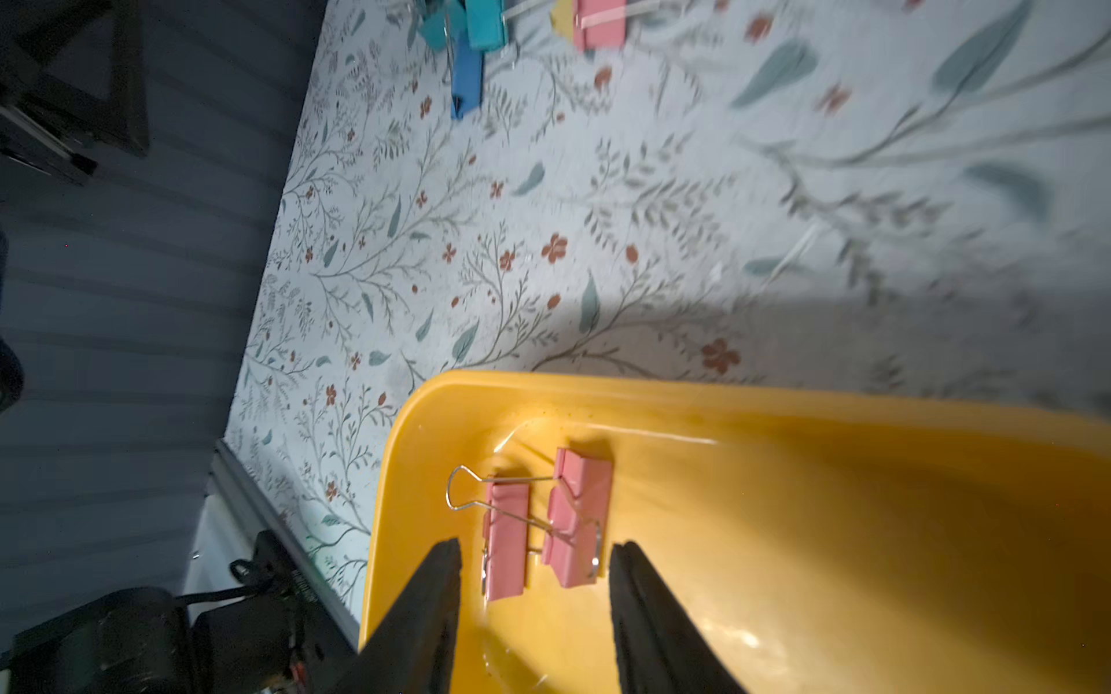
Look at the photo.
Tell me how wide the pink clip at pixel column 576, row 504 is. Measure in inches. approximately 1in
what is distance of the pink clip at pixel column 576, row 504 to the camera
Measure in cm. approximately 17cm
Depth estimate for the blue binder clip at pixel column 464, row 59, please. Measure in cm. approximately 28cm
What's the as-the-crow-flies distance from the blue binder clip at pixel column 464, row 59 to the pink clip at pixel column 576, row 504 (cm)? approximately 29cm
